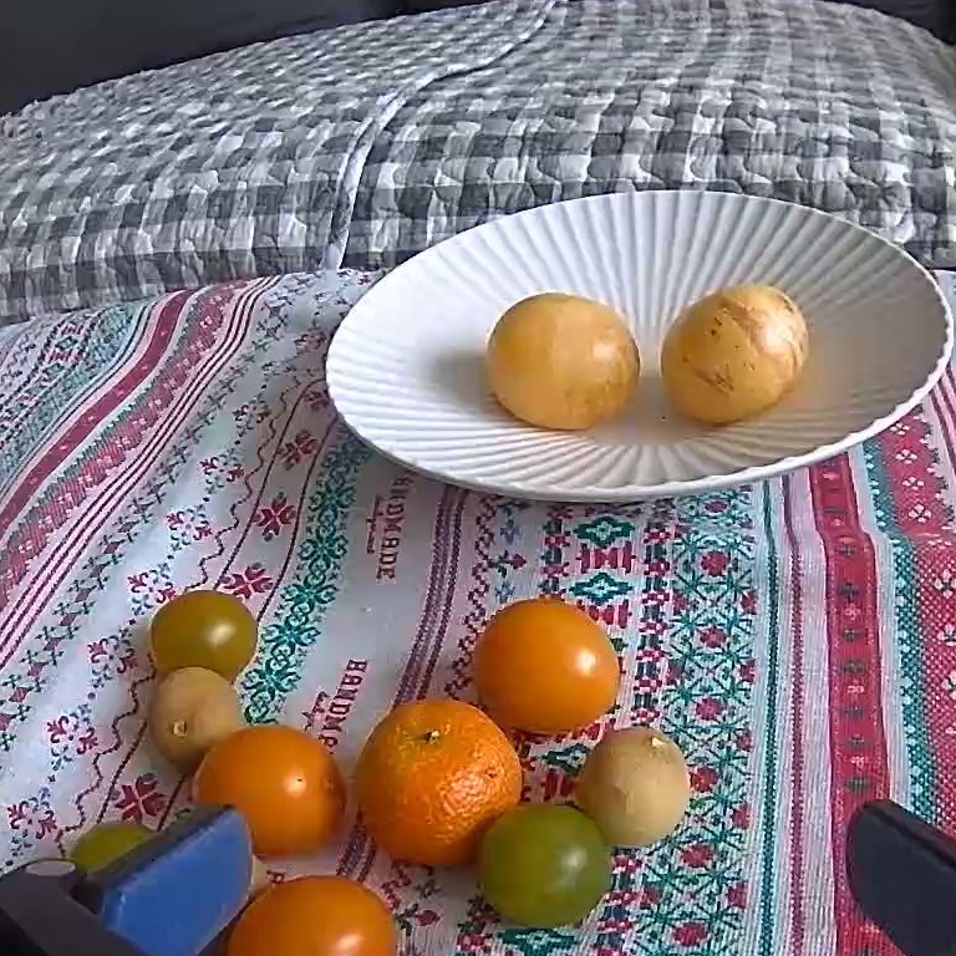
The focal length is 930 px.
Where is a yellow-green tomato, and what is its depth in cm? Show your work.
Location: (544, 858)
Edges: (478, 865), (610, 865)
Span in pixels = 610 - 478 = 132 px
True span ~ 2.7 cm
Distance from the camera = focal length * true span / span in pixels = 930 * 2.7 / 132 = 19.0 cm
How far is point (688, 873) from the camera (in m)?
0.198
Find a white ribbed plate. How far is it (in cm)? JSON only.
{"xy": [406, 364], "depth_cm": 32.2}
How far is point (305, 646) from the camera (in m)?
0.270
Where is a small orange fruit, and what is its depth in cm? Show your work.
Location: (433, 773)
Edges: (378, 843), (487, 717)
Span in pixels = sqrt((487 - 378)**2 + (843 - 717)**2) = 167 px
True span ~ 3.7 cm
Distance from the camera = focal length * true span / span in pixels = 930 * 3.7 / 167 = 20.6 cm
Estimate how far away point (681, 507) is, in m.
0.271
